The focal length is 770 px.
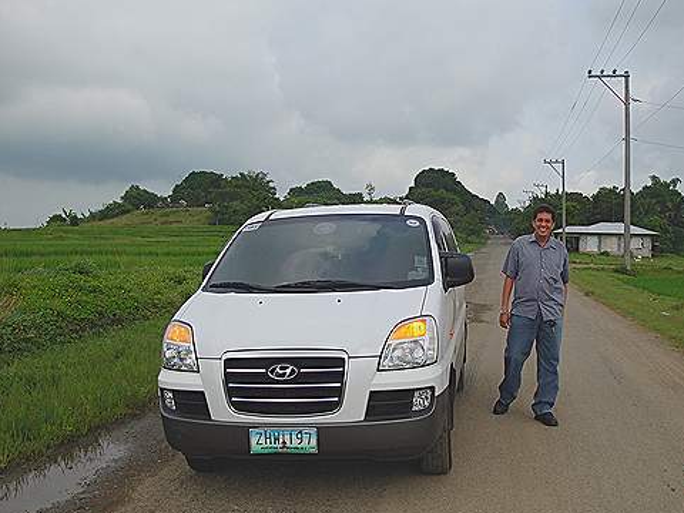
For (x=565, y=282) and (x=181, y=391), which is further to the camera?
(x=565, y=282)

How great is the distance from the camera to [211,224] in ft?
208

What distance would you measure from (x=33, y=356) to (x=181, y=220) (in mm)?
60237

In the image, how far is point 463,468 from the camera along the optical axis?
5.26m

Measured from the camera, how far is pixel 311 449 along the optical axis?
14.8ft

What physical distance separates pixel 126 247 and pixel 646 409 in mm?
27229

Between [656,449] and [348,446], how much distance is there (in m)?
2.65

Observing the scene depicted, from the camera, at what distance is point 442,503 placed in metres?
4.56

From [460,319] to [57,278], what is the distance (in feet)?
28.8

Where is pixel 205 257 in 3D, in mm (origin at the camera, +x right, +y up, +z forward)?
(-5011, -33, 28624)

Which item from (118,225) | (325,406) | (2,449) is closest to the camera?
(325,406)

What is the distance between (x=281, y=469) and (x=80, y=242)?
1179 inches

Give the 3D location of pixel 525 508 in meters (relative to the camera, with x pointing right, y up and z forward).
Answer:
(1.08, -1.49, 4.45)

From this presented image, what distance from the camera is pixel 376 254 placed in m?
5.74

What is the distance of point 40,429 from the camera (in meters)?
6.17

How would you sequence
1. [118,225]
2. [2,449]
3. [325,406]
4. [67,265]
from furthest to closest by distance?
[118,225], [67,265], [2,449], [325,406]

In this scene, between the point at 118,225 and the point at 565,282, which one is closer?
the point at 565,282

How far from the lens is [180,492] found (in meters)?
4.95

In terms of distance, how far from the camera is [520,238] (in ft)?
21.6

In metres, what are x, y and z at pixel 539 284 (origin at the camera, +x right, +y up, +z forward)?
(1.70, -0.24, 6.49)

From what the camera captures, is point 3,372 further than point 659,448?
Yes

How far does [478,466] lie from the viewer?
5.29m

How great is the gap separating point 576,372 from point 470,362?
137cm
